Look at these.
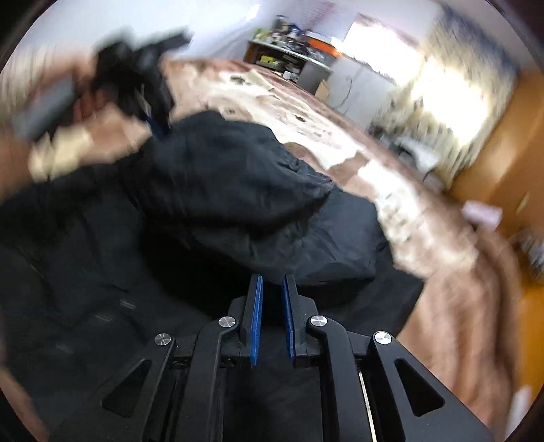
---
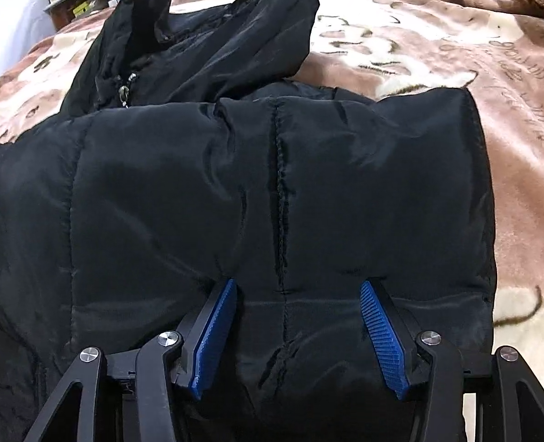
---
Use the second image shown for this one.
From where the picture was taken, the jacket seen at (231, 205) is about 11.2 cm away.
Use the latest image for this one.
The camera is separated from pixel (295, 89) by 18.8 cm.
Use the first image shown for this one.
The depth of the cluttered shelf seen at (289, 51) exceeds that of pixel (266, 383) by 108.0 cm.
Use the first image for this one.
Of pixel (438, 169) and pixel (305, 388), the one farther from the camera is pixel (438, 169).
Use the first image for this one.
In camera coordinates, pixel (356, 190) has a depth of 49.0 cm.
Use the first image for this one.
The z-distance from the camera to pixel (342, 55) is 132.8 cm.
